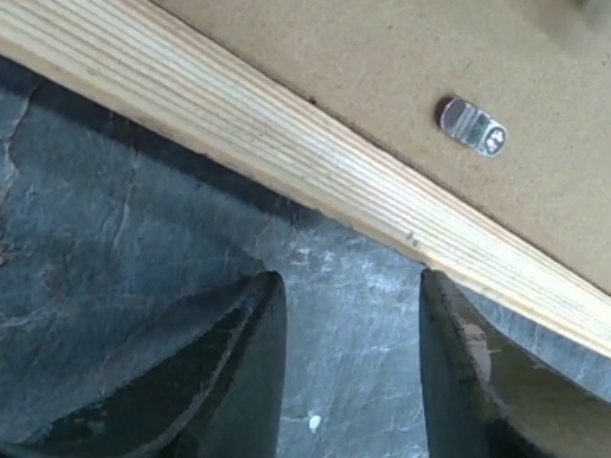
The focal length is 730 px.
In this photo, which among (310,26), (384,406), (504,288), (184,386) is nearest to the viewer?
(184,386)

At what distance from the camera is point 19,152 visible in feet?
0.381

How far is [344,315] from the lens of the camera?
0.554 feet

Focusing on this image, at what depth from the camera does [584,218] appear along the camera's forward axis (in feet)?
0.620

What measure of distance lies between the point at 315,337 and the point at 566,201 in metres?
0.073

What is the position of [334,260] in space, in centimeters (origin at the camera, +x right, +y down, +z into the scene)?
(0.6, 0.7, 16.0)

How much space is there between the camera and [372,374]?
0.183 m

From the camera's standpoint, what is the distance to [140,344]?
14.2 centimetres

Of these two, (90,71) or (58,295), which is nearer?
(90,71)

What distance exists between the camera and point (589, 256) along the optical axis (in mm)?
197

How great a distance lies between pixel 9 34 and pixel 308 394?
11.0 cm

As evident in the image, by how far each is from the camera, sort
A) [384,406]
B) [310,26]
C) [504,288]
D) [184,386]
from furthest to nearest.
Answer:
1. [384,406]
2. [504,288]
3. [310,26]
4. [184,386]

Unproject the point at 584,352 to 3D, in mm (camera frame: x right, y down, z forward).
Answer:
(93, 41, 237)

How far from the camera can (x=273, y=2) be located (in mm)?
118

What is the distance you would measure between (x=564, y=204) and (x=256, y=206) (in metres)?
0.085

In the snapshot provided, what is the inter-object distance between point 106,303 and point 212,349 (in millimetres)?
40

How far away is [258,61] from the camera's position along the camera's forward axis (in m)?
0.120

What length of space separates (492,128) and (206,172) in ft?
0.206

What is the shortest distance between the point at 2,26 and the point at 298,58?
0.162 ft

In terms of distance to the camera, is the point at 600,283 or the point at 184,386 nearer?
the point at 184,386

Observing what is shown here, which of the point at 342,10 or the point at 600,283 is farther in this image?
the point at 600,283

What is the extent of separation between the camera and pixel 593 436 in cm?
6.7

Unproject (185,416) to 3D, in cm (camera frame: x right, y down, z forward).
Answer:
(-1.3, 2.0, 7.9)
